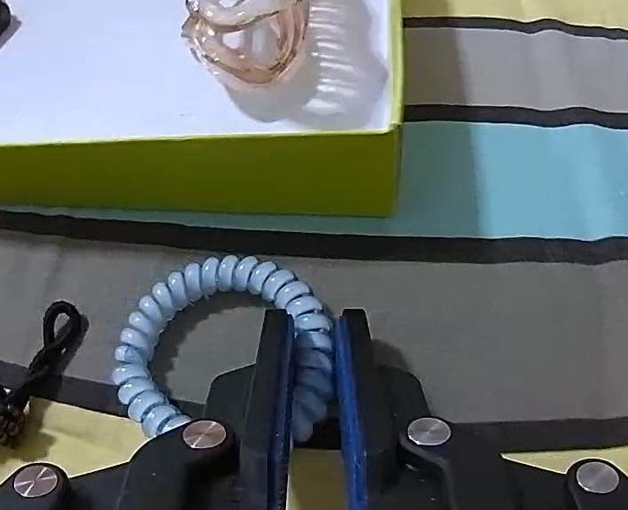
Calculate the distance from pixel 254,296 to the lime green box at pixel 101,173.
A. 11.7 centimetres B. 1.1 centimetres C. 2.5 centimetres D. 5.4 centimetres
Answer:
D
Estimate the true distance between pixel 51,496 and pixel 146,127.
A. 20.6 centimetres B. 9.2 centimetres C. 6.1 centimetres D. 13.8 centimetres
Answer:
D
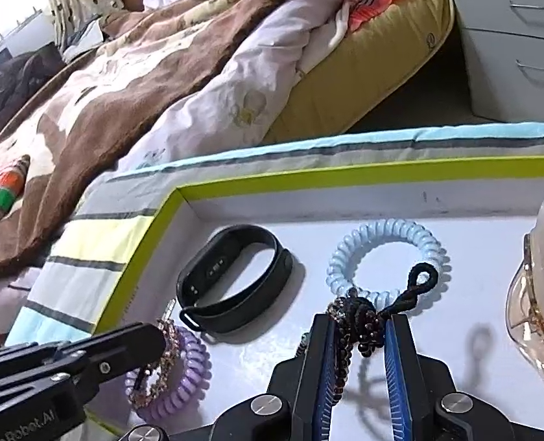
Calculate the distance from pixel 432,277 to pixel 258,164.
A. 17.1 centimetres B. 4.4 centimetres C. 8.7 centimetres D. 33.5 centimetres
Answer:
A
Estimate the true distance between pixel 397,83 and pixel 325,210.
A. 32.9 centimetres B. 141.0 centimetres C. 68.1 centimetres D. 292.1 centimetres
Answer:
C
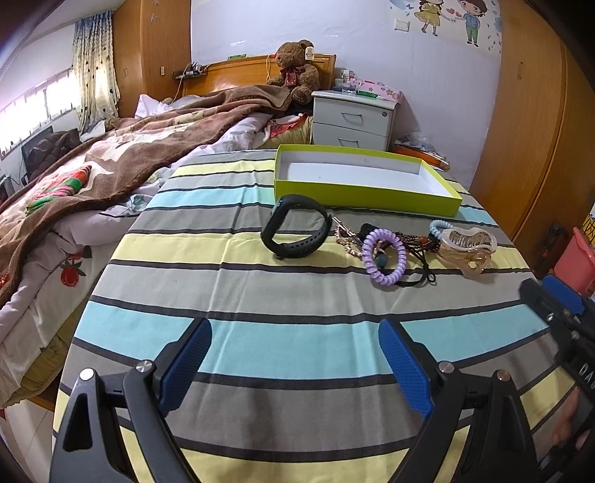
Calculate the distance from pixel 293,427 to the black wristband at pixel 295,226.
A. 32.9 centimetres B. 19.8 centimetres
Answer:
B
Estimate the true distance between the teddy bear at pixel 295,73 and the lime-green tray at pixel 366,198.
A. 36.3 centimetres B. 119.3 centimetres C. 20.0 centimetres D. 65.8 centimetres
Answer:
B
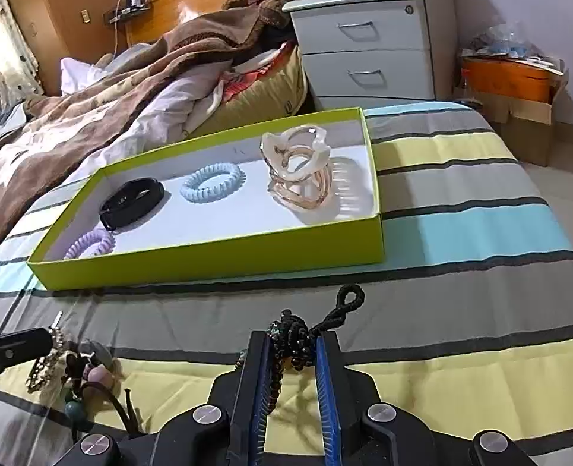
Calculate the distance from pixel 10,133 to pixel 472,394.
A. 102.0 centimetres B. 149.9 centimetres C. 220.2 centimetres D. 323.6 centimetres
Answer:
C
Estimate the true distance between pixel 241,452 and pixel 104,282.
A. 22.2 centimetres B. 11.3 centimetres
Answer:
A
